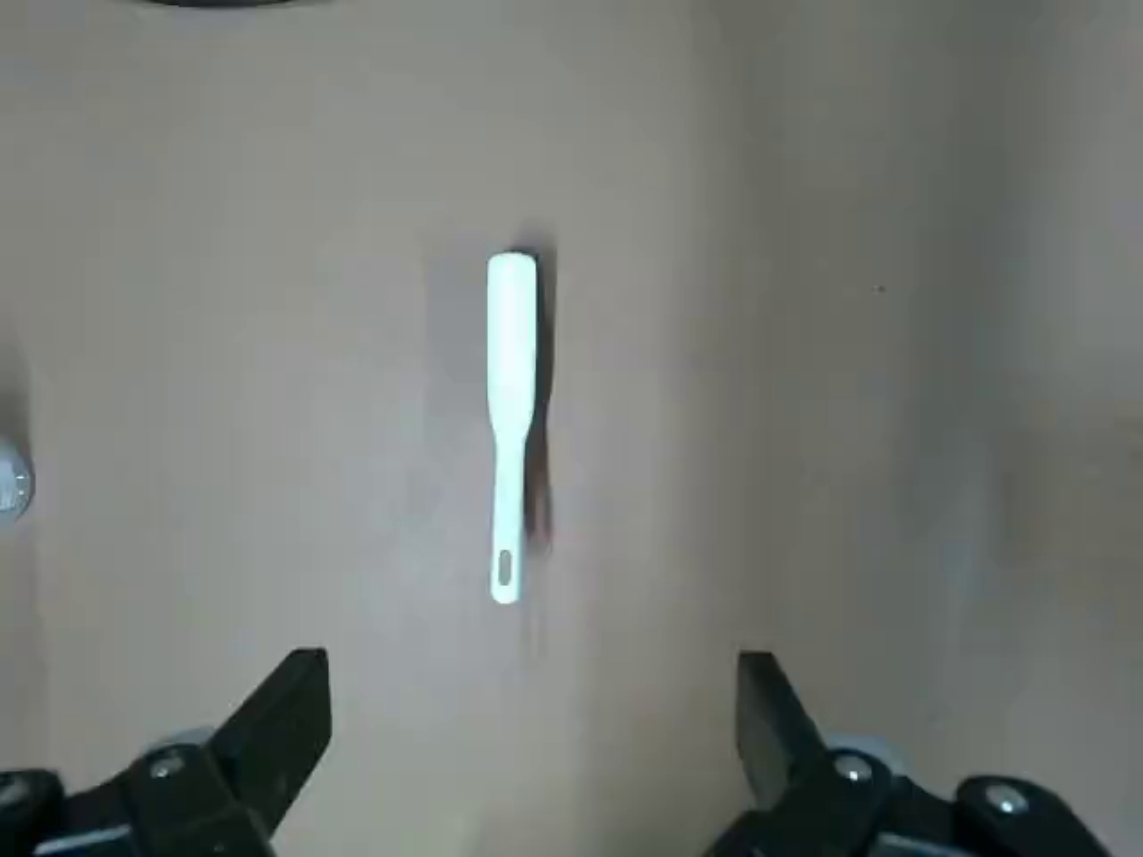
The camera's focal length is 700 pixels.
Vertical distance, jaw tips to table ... 45.7 cm
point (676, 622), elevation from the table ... 0.0 cm
